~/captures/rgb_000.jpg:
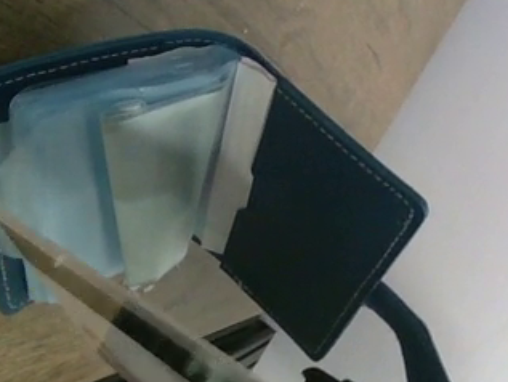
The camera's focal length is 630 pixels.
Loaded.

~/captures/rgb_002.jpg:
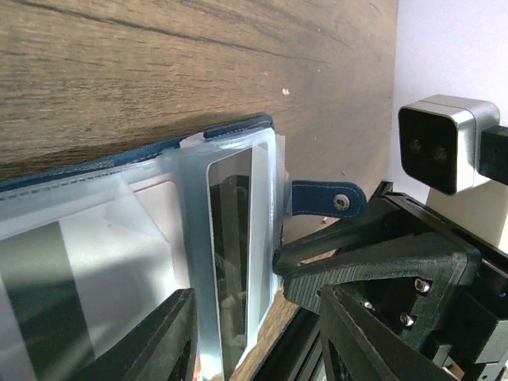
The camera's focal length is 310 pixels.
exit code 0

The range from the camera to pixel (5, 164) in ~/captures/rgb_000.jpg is 6.7 inches.
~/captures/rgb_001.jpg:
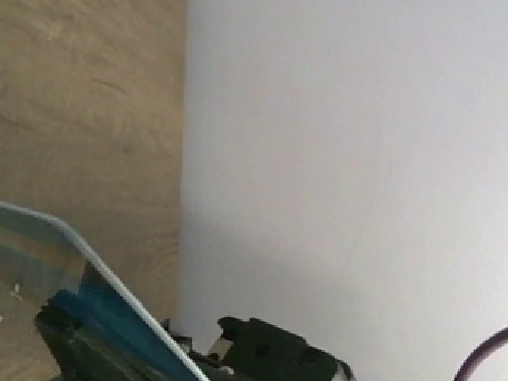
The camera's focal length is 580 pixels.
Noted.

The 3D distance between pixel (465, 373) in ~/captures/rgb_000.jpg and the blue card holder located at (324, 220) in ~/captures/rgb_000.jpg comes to 22.0 inches.
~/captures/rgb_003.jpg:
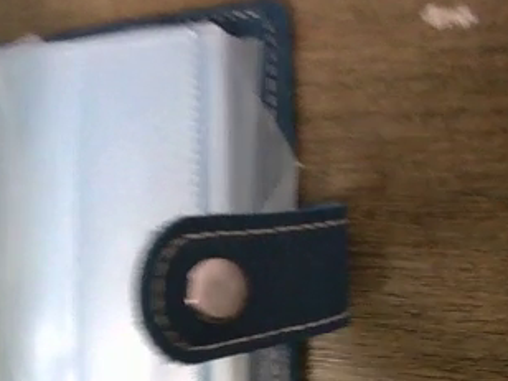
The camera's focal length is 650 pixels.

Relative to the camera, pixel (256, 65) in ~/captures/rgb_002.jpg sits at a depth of 6.0 inches.
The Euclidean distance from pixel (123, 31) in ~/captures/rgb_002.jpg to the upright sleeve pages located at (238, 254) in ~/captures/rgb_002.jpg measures 3.4 inches.
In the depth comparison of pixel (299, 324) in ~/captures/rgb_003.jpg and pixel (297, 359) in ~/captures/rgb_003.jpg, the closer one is pixel (299, 324) in ~/captures/rgb_003.jpg.
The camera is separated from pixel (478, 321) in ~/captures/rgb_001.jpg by 27.9 inches.
